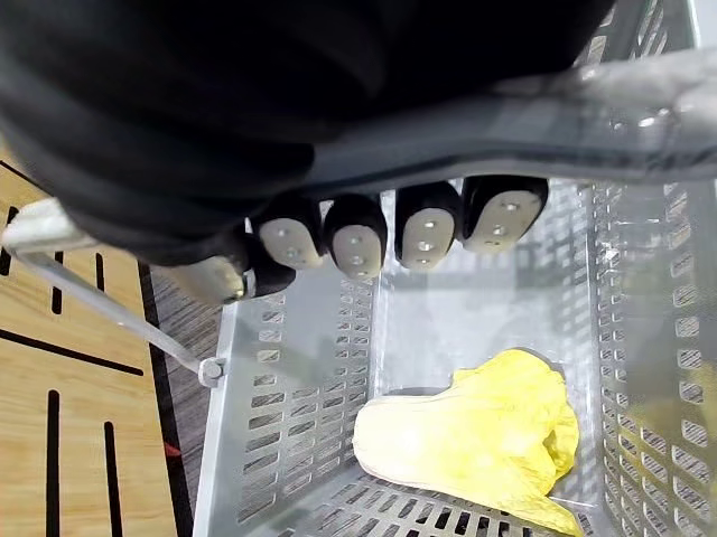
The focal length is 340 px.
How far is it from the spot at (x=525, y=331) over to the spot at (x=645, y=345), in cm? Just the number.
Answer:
13.1
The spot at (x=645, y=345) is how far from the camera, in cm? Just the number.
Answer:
17.0
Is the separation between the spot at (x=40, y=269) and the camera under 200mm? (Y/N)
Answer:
Y
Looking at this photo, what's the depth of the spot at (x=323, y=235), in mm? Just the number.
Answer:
84
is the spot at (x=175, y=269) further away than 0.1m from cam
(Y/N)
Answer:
N
